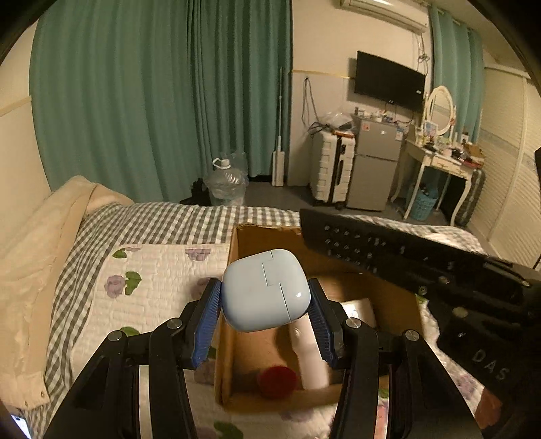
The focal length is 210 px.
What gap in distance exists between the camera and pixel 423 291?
8.4cm

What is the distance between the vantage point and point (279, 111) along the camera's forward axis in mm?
1754

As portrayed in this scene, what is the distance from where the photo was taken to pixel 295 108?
165.4 cm

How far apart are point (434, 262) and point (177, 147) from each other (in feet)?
5.989

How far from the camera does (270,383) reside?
0.513 ft

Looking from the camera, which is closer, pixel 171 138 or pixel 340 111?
pixel 171 138

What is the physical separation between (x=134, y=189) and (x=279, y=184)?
4.652 ft

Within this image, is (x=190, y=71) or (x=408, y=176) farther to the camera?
(x=408, y=176)

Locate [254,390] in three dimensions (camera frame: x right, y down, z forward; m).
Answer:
(-0.010, 0.194, 0.198)

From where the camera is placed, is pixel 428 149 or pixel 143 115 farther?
pixel 428 149

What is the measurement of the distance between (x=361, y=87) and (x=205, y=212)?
182.0 cm

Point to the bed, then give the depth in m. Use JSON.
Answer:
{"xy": [152, 220], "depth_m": 0.412}

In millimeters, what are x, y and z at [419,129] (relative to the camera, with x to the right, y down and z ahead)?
(1441, -926, 1329)

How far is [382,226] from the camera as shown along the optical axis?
4.64 inches

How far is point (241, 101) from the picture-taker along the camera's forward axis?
5.608ft

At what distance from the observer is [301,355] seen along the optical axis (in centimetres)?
21.2

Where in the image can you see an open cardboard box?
(237, 257)

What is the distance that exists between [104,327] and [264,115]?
2024 mm

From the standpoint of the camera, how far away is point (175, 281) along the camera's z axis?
298 mm

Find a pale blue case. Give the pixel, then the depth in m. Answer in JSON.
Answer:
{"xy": [267, 290], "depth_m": 0.101}
